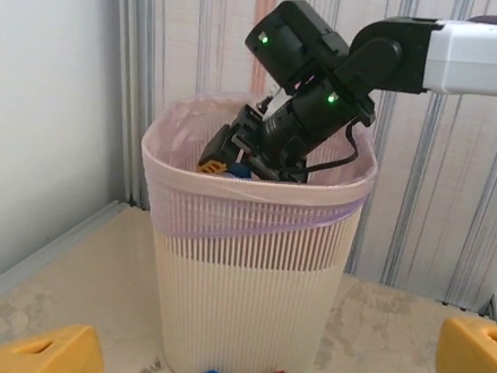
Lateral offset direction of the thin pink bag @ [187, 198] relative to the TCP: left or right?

Left, as far as I can tell.

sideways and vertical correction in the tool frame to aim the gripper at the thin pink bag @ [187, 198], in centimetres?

The gripper should go 7.1 centimetres to the left and 12.4 centimetres down.

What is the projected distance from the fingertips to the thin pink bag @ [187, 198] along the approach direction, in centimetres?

Looks like 28.9 centimetres.

